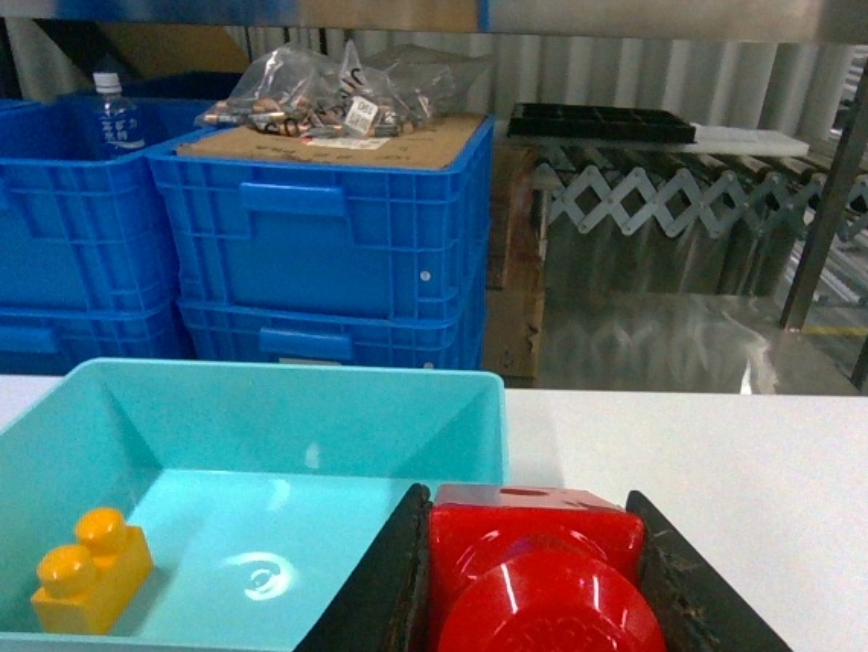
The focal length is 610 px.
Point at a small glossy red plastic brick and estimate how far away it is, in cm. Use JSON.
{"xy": [545, 636], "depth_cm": 6.8}
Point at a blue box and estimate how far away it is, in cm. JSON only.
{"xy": [315, 239], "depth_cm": 61.9}
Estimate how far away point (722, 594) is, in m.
0.07
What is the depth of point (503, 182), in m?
0.98
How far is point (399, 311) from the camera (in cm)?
64.7
